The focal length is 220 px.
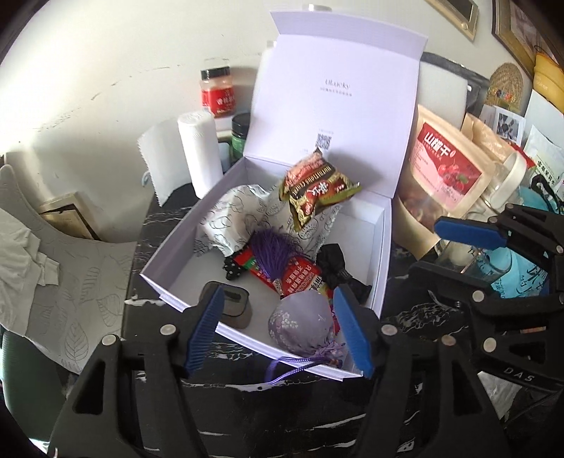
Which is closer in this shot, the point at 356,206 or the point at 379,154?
the point at 379,154

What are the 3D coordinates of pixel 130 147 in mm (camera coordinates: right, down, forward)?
(-401, -217, 455)

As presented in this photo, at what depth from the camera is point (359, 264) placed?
263 millimetres

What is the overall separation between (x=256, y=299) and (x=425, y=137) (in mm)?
293

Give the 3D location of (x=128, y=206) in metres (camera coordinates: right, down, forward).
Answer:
(-0.502, -0.072, 0.595)

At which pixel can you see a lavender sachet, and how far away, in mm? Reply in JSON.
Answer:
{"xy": [302, 328], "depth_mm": 175}

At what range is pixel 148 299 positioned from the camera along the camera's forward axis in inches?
8.79

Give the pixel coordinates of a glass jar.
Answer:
(504, 179)

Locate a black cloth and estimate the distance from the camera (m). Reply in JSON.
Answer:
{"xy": [339, 268], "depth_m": 0.244}

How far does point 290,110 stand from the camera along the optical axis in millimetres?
278

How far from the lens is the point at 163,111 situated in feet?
1.346

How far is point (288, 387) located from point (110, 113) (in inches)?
25.78

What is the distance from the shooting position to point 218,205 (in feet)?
0.821

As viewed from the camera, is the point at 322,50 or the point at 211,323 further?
the point at 322,50

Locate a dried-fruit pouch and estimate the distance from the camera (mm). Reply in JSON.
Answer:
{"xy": [445, 176], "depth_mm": 195}

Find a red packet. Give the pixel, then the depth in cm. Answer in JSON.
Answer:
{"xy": [299, 277], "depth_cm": 23.5}

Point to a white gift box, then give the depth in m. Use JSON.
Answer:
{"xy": [382, 247], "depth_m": 0.233}

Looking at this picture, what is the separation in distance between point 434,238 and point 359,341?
0.240 meters

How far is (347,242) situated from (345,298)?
194 millimetres

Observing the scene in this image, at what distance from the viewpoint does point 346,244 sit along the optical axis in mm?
283

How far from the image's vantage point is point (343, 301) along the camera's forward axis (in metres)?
0.101

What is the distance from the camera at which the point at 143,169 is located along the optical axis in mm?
513

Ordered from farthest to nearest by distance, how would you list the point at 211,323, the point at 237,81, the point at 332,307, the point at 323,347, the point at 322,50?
1. the point at 237,81
2. the point at 322,50
3. the point at 332,307
4. the point at 323,347
5. the point at 211,323
